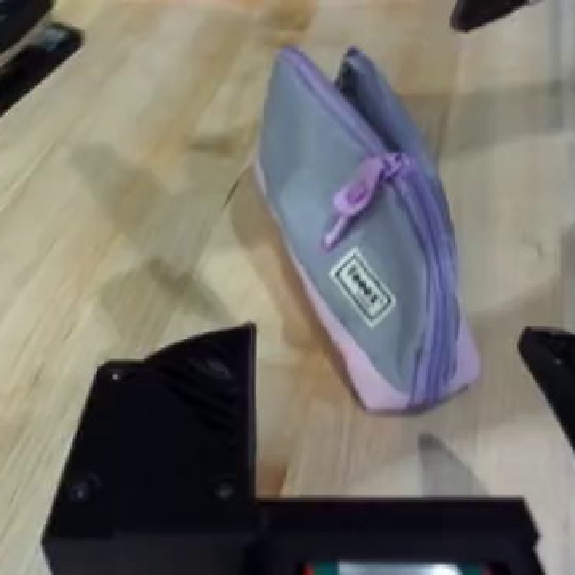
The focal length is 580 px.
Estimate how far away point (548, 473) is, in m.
0.303
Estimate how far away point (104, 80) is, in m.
0.470
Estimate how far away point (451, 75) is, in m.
0.498
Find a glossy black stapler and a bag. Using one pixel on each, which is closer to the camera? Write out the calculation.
Glossy black stapler: pixel (5, 48), depth ≈ 42.8 cm
Bag: pixel (347, 173), depth ≈ 31.1 cm
Comparison: 31.1 < 42.8
Closer to the camera: bag
